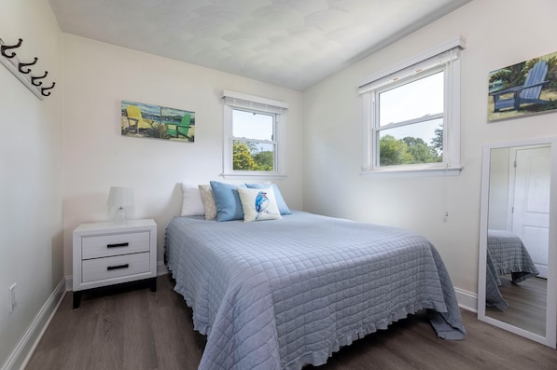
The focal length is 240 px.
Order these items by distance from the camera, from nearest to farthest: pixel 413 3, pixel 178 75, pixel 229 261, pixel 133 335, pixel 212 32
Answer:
pixel 229 261 → pixel 133 335 → pixel 413 3 → pixel 212 32 → pixel 178 75

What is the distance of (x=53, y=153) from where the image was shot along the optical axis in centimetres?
202

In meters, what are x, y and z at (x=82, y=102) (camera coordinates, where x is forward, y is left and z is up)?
(2.36, 1.91, 0.81)

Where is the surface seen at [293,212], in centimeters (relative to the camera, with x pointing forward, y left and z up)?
(299, -18, -33)

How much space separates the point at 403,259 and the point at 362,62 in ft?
7.35

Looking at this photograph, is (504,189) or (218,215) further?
(218,215)

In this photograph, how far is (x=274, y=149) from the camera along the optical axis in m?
3.62

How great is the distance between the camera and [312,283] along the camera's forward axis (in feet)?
3.79

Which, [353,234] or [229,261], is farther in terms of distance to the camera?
[353,234]

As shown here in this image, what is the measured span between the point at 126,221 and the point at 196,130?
126 centimetres

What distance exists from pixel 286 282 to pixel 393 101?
2.34 m

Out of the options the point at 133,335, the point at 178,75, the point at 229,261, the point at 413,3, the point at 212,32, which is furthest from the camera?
the point at 178,75

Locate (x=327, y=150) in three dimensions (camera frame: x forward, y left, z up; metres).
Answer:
(3.31, -0.65, 0.46)

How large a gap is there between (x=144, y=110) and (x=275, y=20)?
5.35 feet

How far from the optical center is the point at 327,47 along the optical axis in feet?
8.40

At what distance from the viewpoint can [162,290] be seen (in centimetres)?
229

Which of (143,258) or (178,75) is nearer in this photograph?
(143,258)

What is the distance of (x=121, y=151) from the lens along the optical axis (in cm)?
253

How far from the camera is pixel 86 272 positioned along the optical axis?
195cm

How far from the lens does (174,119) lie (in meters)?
2.77

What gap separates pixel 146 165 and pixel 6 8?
1544mm

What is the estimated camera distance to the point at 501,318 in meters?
1.75

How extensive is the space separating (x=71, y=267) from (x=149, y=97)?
6.15 ft
